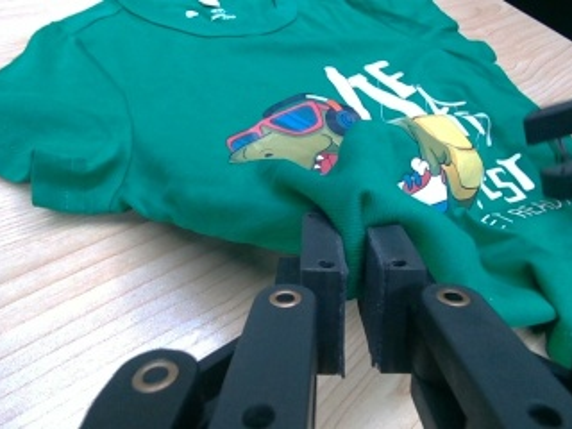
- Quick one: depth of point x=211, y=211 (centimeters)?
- Close to 15.8 centimeters.
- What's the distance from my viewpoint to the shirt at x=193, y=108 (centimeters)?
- About 24.2 centimeters.
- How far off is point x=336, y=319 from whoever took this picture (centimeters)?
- I'd estimate 7.9 centimeters.
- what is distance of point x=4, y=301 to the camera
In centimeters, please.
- Roughly 16.0 centimeters.
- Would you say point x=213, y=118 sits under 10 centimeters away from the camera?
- no
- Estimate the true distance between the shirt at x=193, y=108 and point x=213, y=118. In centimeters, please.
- Approximately 1.5 centimeters.
